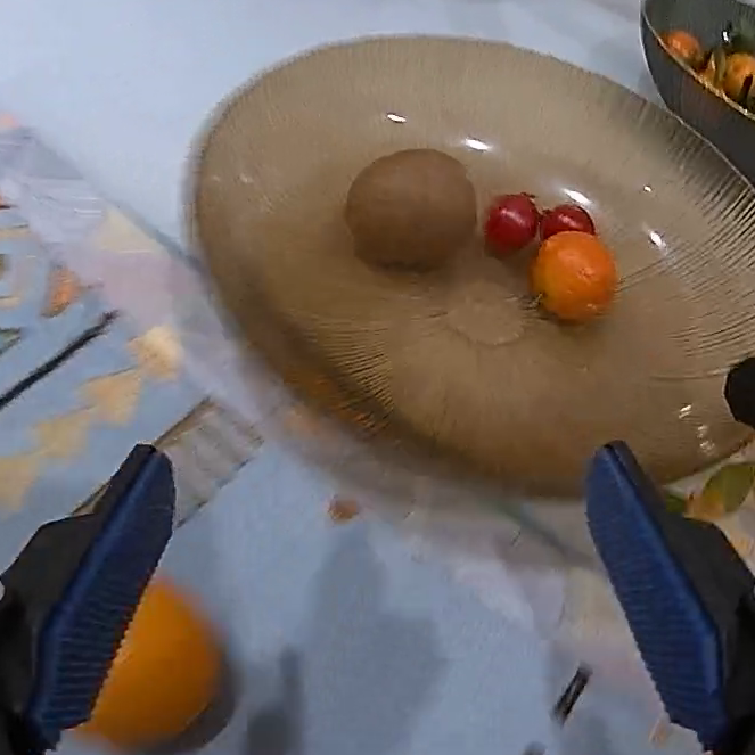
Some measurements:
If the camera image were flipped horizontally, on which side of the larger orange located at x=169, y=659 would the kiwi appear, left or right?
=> left
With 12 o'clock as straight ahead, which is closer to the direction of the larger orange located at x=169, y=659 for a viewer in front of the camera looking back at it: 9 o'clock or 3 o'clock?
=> 3 o'clock
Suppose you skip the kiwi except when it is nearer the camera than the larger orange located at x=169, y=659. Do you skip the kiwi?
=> yes
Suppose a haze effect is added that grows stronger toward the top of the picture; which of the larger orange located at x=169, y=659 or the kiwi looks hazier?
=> the kiwi
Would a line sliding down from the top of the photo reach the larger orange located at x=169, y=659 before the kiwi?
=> no
